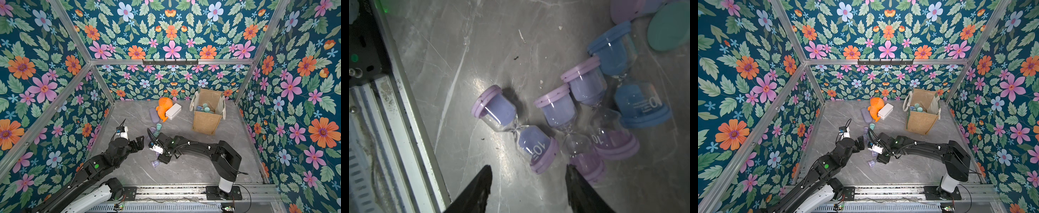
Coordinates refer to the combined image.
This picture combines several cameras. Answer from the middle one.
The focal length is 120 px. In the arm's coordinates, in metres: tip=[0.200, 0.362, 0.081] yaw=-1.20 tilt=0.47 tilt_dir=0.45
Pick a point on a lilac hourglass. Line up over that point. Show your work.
Lilac hourglass: pixel (515, 129)
Where the gripper would land: (528, 154)
Gap right in the picture ≈ -0.018 m
Gap up in the picture ≈ 0.019 m
Picture right, in the arm's axes = (cos(yaw), sin(yaw)) = (cos(-1.20), sin(-1.20)) = (0.362, -0.932)
Picture up, in the arm's axes = (-sin(yaw), cos(yaw)) = (0.932, 0.362)
Move = gap right * picture right + gap up * picture up = -0.018 * (0.362, -0.932) + 0.019 * (0.932, 0.362) = (0.011, 0.024) m
Goal = tip + move = (0.200, 0.362) + (0.011, 0.024) = (0.211, 0.386) m
Distance to move = sqrt(0.011^2 + 0.024^2) = 0.026 m
Lined up before moving (within 0.02 m)? 0.026 >= 0.02, so no
